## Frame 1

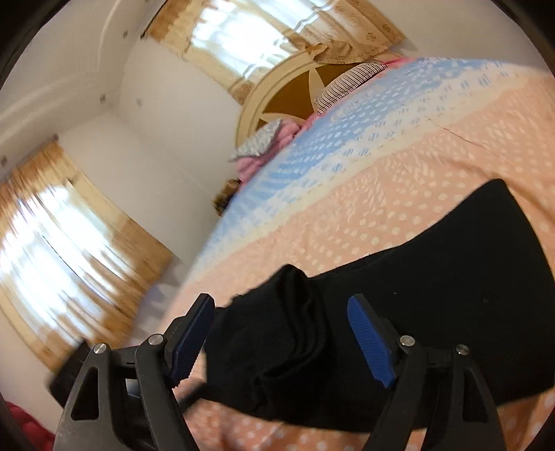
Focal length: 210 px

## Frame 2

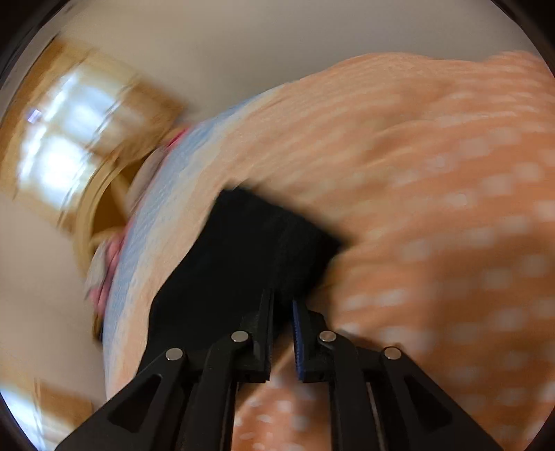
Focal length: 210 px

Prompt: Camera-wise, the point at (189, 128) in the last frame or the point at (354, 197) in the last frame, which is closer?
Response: point at (354, 197) in the last frame

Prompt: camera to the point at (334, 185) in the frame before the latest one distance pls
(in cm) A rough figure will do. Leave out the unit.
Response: 44

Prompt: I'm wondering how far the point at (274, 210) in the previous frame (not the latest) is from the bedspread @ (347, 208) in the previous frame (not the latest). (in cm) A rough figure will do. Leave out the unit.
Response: 32

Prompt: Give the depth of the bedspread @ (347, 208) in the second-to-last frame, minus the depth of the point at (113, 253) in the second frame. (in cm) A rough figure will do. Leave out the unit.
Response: -86

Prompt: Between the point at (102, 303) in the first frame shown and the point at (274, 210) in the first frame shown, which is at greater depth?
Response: point at (102, 303) in the first frame shown

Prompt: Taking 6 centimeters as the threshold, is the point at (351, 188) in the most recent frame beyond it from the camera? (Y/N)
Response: Y.

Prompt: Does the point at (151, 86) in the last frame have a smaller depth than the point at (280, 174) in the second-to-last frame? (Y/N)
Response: N.

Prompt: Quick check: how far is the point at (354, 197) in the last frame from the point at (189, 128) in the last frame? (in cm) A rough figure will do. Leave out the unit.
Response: 178

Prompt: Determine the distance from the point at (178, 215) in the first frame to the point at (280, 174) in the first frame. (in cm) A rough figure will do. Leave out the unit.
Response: 148

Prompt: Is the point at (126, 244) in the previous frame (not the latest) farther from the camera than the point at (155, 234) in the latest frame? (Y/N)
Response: Y.

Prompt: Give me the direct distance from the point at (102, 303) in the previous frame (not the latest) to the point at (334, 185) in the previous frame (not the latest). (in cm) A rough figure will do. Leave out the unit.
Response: 166

